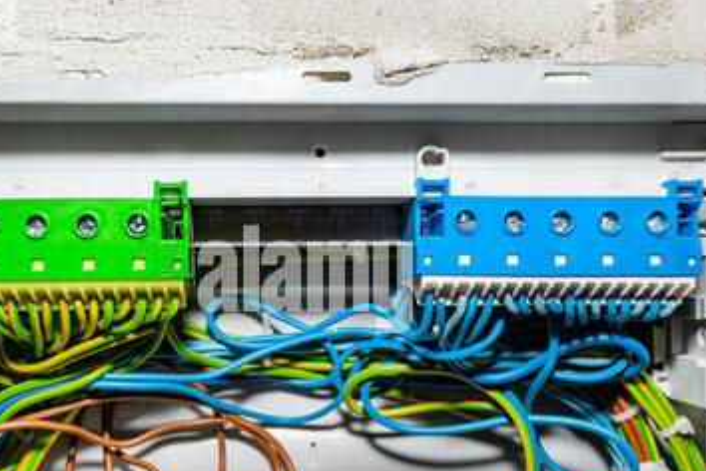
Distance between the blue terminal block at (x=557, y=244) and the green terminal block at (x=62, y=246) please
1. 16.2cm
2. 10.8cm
1.
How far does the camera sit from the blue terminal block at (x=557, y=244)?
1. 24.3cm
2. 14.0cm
1.
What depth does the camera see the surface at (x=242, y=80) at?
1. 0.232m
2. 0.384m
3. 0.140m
1.
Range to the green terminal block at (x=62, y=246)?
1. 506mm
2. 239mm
2.
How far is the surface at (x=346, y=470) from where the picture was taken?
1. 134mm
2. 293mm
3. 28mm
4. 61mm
2.
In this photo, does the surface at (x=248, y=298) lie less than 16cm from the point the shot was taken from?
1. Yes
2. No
2.
